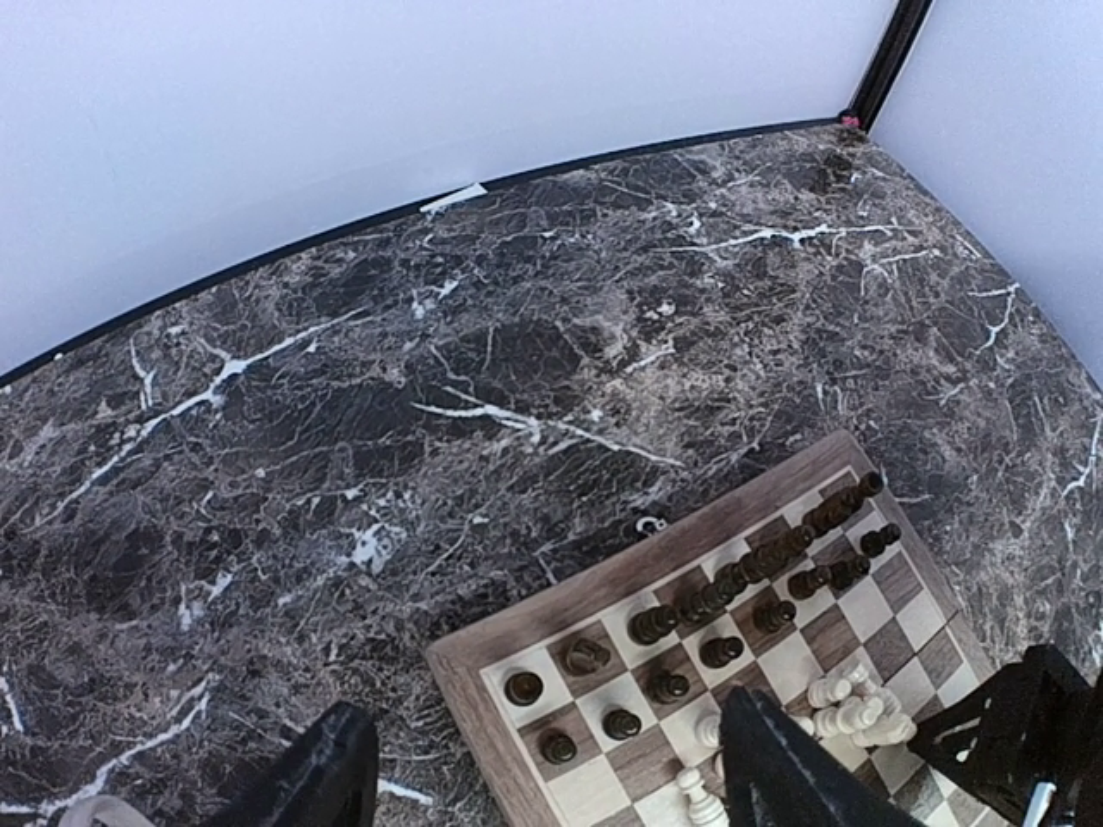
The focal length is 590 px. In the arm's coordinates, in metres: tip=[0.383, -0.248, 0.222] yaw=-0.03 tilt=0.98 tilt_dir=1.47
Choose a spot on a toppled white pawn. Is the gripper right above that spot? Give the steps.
Toppled white pawn: at (829, 690)
Spot straight below the gripper: (509, 741)
Gap right in the picture ≈ 0.165 m
Gap up in the picture ≈ 0.012 m
Picture right, in the arm's axes = (cos(yaw), sin(yaw)) = (cos(-0.03), sin(-0.03)) = (1.000, -0.030)
Picture up, in the arm's axes = (-sin(yaw), cos(yaw)) = (0.030, 1.000)
Move = gap right × picture right + gap up × picture up = 0.165 × (1.000, -0.030) + 0.012 × (0.030, 1.000) = (0.165, 0.007) m
New position = tip + move = (0.383, -0.248) + (0.165, 0.007) = (0.548, -0.241) m
Distance to move = √(0.165² + 0.007²) = 0.165 m
Lined up (within 0.02 m)? 0.165 ≥ 0.02, so no
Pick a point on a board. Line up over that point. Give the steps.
Board: at (898, 621)
Spot straight below the gripper: (509, 741)
Gap right in the picture ≈ 0.225 m
Gap up in the picture ≈ 0.045 m
Picture right, in the arm's axes = (cos(yaw), sin(yaw)) = (cos(-0.03), sin(-0.03)) = (1.000, -0.030)
Picture up, in the arm's axes = (-sin(yaw), cos(yaw)) = (0.030, 1.000)
Move = gap right × picture right + gap up × picture up = 0.225 × (1.000, -0.030) + 0.045 × (0.030, 1.000) = (0.226, 0.038) m
New position = tip + move = (0.383, -0.248) + (0.226, 0.038) = (0.609, -0.210) m
Distance to move = √(0.226² + 0.038²) = 0.229 m
Lined up to begin with (within 0.02 m)? 0.229 ≥ 0.02, so no
